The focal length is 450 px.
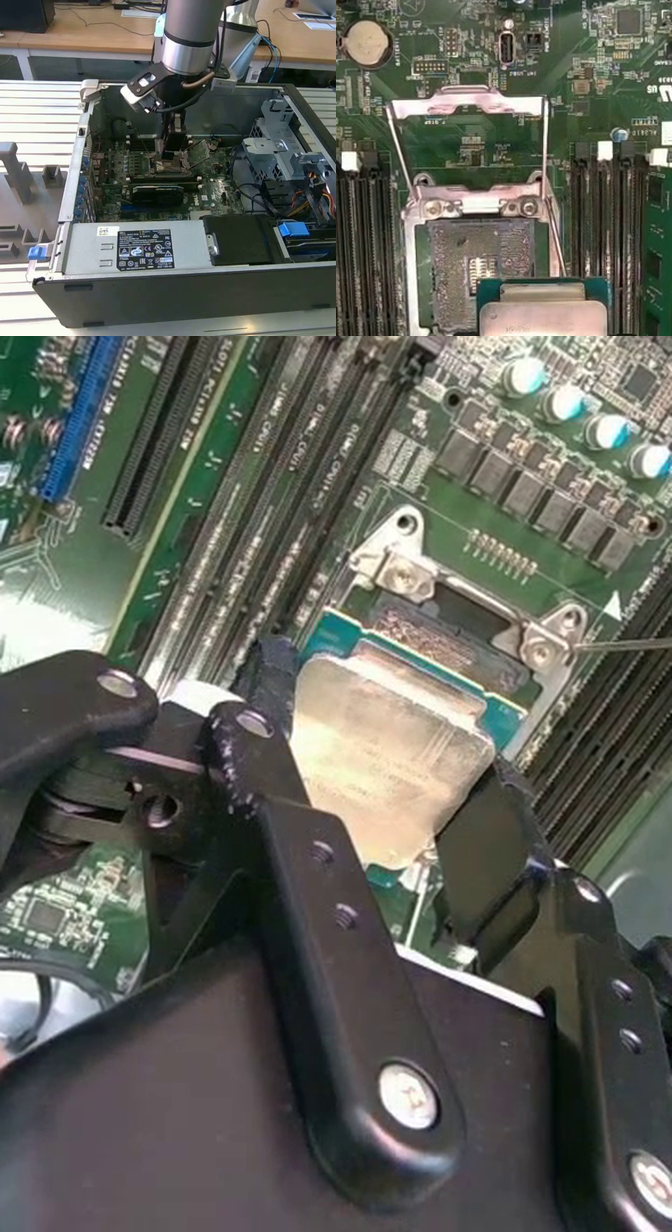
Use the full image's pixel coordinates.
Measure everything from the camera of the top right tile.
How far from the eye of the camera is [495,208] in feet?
0.70

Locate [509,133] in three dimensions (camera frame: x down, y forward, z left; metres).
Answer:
(-0.016, 0.218, -0.003)

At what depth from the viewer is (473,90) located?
0.21 metres

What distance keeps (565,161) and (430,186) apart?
2.59 inches

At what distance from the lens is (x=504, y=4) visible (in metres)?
0.21

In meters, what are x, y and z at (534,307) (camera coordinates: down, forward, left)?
(0.046, 0.147, -0.010)

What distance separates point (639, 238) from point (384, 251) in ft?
0.41

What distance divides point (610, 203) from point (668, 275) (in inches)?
1.67

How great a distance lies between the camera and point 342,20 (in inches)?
8.49

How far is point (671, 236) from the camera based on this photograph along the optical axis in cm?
18.8

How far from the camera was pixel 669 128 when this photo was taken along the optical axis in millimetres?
215

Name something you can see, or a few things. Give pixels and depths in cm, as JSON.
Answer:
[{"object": "motherboard", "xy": [668, 43], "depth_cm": 21.1}, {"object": "cpu cover", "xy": [465, 103], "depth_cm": 21.5}]

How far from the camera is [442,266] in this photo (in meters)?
0.22

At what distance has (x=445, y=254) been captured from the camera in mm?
221

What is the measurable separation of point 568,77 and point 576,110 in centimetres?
1.6
